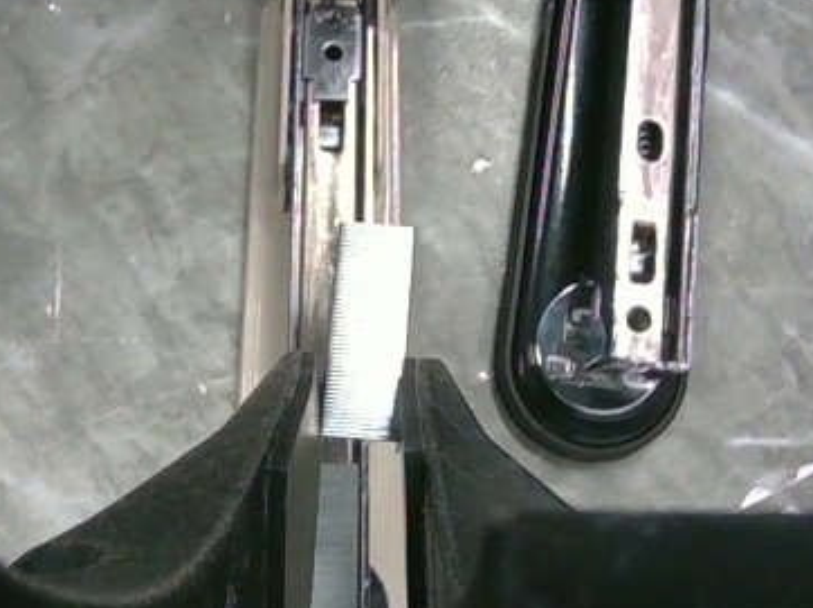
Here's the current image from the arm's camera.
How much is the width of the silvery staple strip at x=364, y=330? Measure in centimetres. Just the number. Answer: 1.2
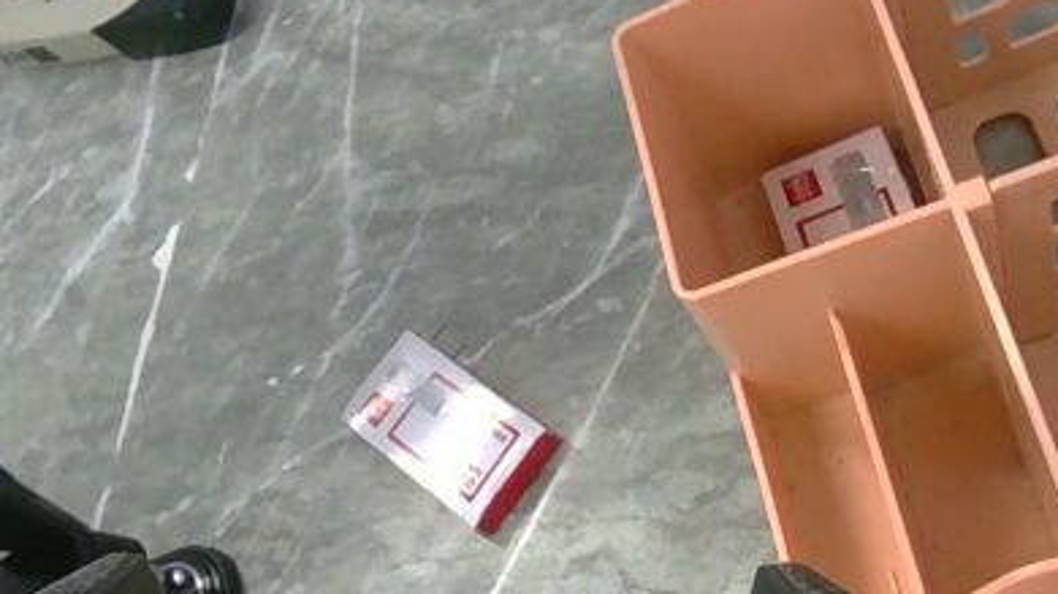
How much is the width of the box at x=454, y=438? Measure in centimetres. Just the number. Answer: 3.8
